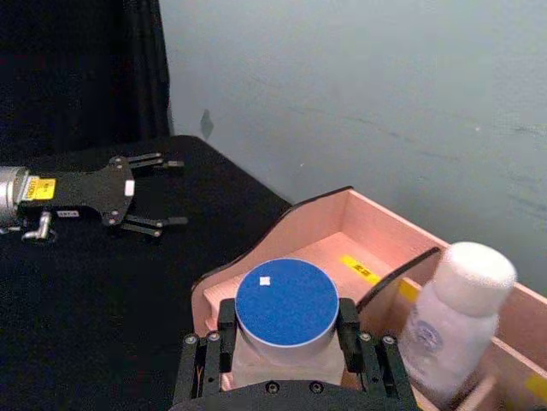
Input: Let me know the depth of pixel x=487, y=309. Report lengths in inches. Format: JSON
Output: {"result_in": 6.9}
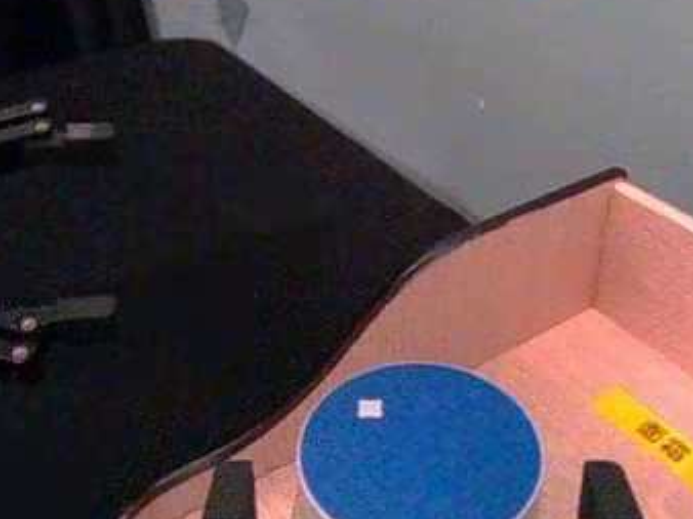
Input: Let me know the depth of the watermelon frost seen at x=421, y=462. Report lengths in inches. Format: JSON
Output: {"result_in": 5.9}
